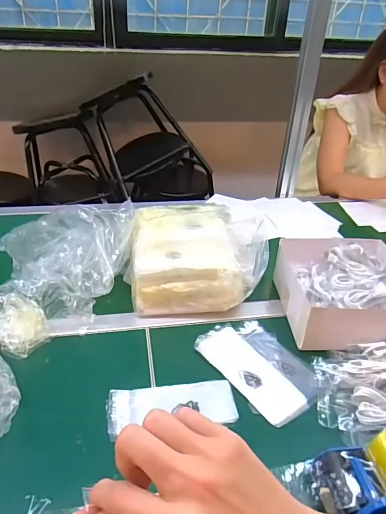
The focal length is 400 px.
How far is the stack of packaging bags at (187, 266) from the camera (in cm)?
76.2
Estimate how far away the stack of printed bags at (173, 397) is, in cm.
55.7
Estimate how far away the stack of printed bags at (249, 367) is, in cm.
62.0
